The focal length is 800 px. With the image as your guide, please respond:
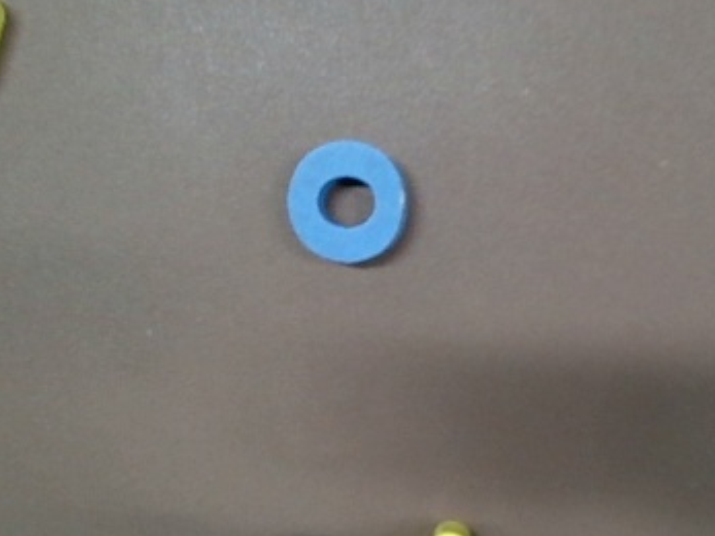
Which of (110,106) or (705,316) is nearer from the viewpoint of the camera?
(705,316)

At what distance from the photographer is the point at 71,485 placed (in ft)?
0.63

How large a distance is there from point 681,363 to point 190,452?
0.11 metres

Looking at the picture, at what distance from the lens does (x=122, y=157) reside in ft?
0.60

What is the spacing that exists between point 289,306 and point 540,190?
2.37 inches

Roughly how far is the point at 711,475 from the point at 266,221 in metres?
0.11

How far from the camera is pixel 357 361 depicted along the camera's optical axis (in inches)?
6.95

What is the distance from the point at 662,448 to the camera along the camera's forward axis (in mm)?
165

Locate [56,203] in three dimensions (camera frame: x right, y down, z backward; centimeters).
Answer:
(-6.6, -1.4, -18.7)

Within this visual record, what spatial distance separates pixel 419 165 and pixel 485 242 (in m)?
0.02

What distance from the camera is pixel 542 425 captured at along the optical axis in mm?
170

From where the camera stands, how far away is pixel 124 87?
183mm

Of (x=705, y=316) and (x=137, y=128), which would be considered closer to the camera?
(x=705, y=316)

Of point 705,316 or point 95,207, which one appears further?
point 95,207

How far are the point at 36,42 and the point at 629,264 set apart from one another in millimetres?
137

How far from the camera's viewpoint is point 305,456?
0.592 ft

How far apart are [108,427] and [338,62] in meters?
0.10

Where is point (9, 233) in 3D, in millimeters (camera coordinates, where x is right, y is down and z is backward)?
(-77, -7, -190)

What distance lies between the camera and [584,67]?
16.3 cm

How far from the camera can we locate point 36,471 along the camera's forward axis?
19.3 centimetres

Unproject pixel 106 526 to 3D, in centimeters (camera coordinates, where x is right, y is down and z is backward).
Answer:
(-5.8, 6.0, -19.1)
